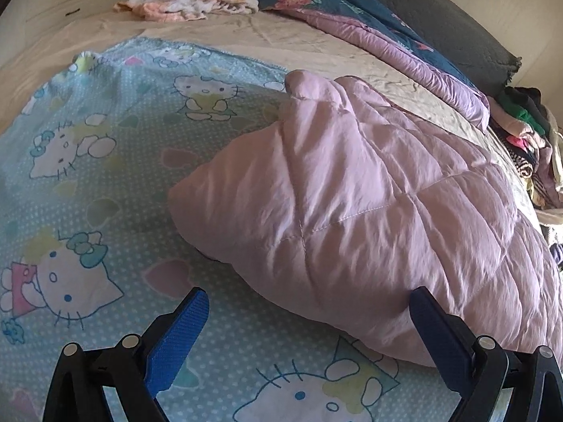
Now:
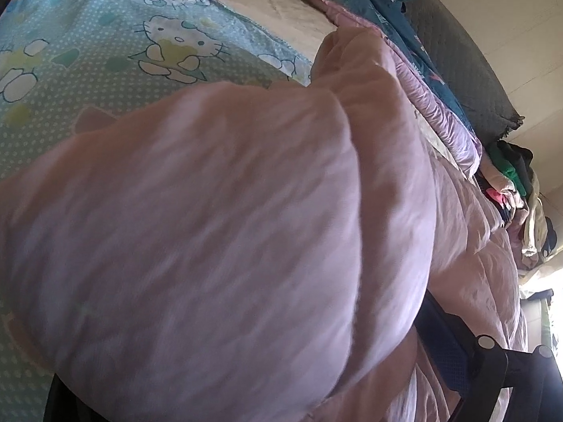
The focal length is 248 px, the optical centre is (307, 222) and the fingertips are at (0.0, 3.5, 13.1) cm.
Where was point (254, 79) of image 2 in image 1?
[269, 104]
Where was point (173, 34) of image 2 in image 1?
[199, 88]
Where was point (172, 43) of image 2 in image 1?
[201, 95]
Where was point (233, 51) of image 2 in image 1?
[246, 88]
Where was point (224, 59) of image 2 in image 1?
[243, 96]
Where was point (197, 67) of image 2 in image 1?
[226, 107]
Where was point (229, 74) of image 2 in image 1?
[250, 106]
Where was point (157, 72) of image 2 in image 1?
[202, 118]
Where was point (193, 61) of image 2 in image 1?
[222, 104]
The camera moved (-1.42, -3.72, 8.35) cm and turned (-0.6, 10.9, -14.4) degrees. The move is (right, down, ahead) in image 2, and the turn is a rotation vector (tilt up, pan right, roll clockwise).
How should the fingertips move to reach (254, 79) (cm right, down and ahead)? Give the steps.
In image 1: (269, 104)
Lens distortion: too large to triangulate
Estimated depth ≈ 21.0 cm
Right of the camera ≈ -5.2 cm
Down from the camera ≈ -14.0 cm
Offset = (right, down, depth) - fingertips = (-5.2, -14.0, 21.0) - (0.0, 3.5, 13.1) = (-5.2, -17.5, 7.9) cm
Between the fingers? no
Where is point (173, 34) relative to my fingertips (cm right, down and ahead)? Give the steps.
In image 1: (199, 88)
Lens distortion: too large to triangulate
Estimated depth ≈ 16.6 cm
Right of the camera ≈ -13.5 cm
Down from the camera ≈ -18.9 cm
Offset = (right, down, depth) - fingertips = (-13.5, -18.9, 16.6) - (0.0, 3.5, 13.1) = (-13.5, -22.4, 3.5) cm
Between the fingers? no
